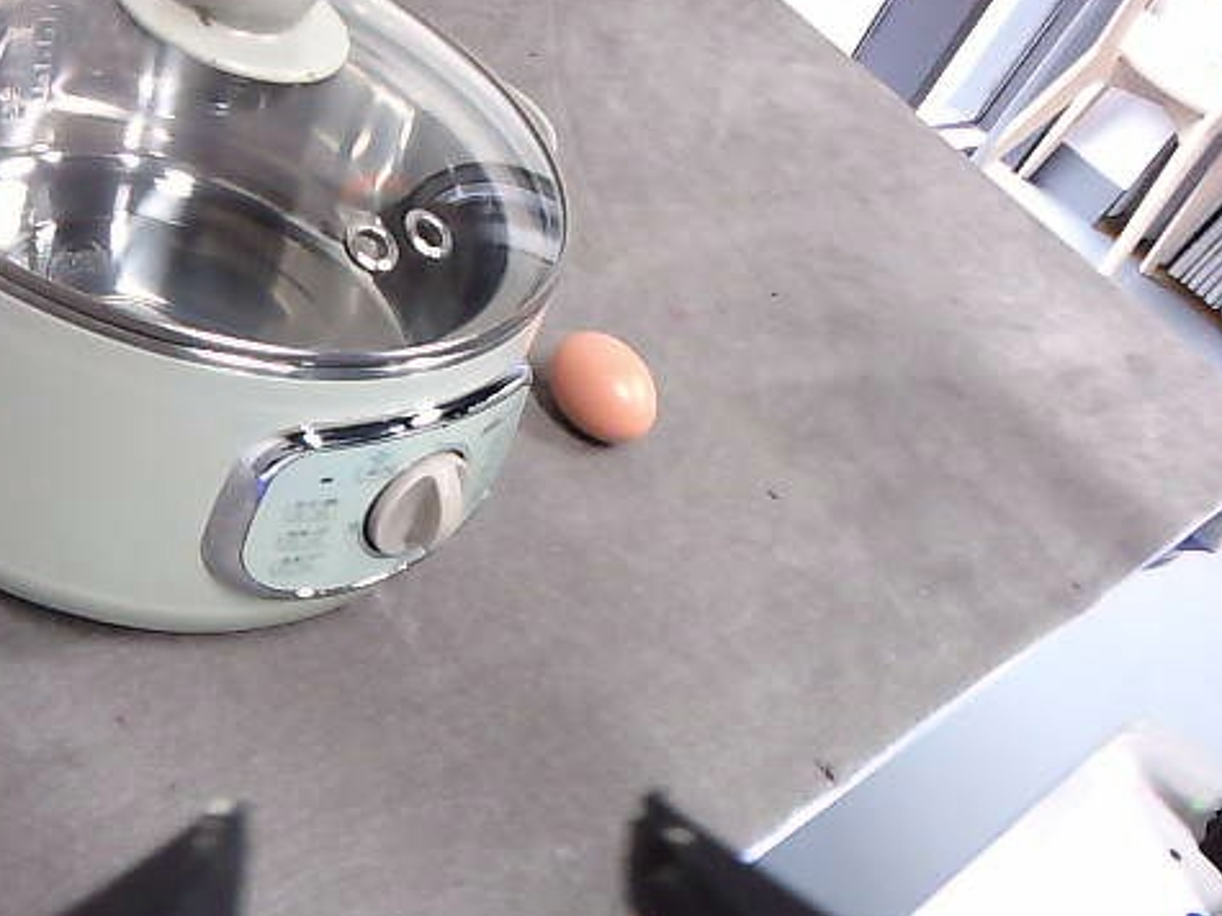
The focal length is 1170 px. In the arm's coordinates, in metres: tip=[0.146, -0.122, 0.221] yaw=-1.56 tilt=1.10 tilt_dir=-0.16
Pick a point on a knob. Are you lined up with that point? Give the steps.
Knob: pixel (418, 510)
Where the gripper would land if lowered vertically: below the image
Error right in the image ~ 0.035 m
Error up in the image ~ 0.189 m
Image right, in the arm's axes = (cos(yaw), sin(yaw)) = (cos(-1.56), sin(-1.56)) = (0.011, -1.000)
Image up, in the arm's axes = (-sin(yaw), cos(yaw)) = (1.000, 0.011)
Move = error right * image right + error up * image up = 0.035 * (0.011, -1.000) + 0.189 * (1.000, 0.011) = (0.189, -0.033) m
Goal = tip + move = (0.146, -0.122) + (0.189, -0.033) = (0.335, -0.155) m
Distance to move = sqrt(0.189**2 + (-0.033)**2) = 0.192 m
Lined up (within 0.02 m)? 0.192 >= 0.02, so no
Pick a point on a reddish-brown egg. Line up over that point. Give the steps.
Reddish-brown egg: pixel (603, 384)
Where the gripper would land if lowered vertically: below the image
Error right in the image ~ 0.140 m
Error up in the image ~ 0.363 m
Image right, in the arm's axes = (cos(yaw), sin(yaw)) = (cos(-1.56), sin(-1.56)) = (0.011, -1.000)
Image up, in the arm's axes = (-sin(yaw), cos(yaw)) = (1.000, 0.011)
Move = error right * image right + error up * image up = 0.140 * (0.011, -1.000) + 0.363 * (1.000, 0.011) = (0.365, -0.136) m
Goal = tip + move = (0.146, -0.122) + (0.365, -0.136) = (0.511, -0.258) m
Distance to move = sqrt(0.365**2 + (-0.136)**2) = 0.390 m
Lined up before moving (within 0.02 m)? 0.390 >= 0.02, so no
